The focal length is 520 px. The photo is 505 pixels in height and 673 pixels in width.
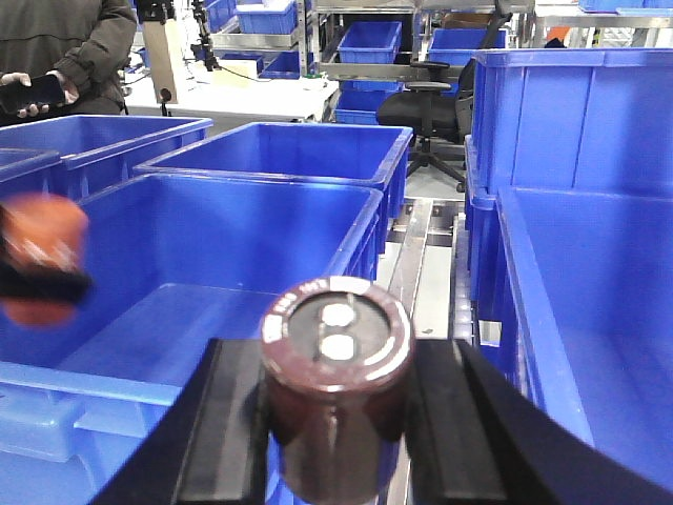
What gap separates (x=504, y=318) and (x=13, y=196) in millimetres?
596

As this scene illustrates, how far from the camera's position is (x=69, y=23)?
1.39 meters

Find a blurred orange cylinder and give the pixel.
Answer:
[40, 237]

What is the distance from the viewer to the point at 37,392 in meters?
0.28

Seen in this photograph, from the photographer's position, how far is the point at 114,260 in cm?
60.7

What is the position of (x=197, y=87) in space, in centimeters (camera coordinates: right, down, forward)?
(-53.9, -56.8, 199.6)

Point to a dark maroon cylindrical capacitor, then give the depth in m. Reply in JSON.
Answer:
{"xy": [334, 331], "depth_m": 0.089}

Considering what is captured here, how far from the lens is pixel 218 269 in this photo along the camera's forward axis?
69.1cm

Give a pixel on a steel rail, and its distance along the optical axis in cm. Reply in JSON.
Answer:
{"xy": [416, 263], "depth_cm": 84.2}

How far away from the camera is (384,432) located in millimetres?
82

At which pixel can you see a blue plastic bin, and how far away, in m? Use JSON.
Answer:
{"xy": [221, 237], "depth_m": 0.674}

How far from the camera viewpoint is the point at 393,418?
8.4 centimetres

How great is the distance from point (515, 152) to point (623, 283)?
0.19 meters

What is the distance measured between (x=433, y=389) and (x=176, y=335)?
0.55 metres

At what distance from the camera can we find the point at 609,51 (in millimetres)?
515

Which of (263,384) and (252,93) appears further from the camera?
(252,93)

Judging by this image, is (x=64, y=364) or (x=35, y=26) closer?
(x=64, y=364)

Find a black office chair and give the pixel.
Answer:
(431, 105)

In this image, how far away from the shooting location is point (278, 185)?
633mm

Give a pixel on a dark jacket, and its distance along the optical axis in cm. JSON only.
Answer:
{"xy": [74, 42], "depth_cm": 141.0}

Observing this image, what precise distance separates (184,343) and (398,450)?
0.54 m

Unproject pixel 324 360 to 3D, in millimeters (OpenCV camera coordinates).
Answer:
(-2, 20, 84)

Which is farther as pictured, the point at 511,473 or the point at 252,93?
the point at 252,93
